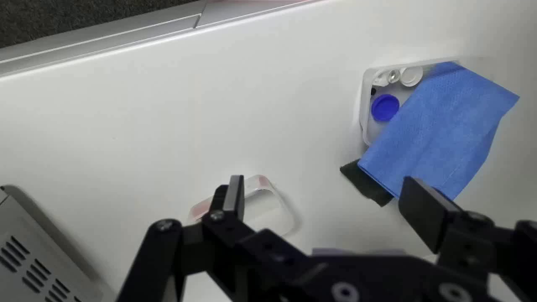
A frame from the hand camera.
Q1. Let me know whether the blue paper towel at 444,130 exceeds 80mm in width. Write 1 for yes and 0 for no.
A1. 1

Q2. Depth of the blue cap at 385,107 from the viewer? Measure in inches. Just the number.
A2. 17.0

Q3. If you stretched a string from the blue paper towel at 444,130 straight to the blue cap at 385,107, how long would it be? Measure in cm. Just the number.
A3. 8.0

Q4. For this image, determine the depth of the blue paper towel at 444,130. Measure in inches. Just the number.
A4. 16.0

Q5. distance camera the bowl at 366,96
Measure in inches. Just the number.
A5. 16.5

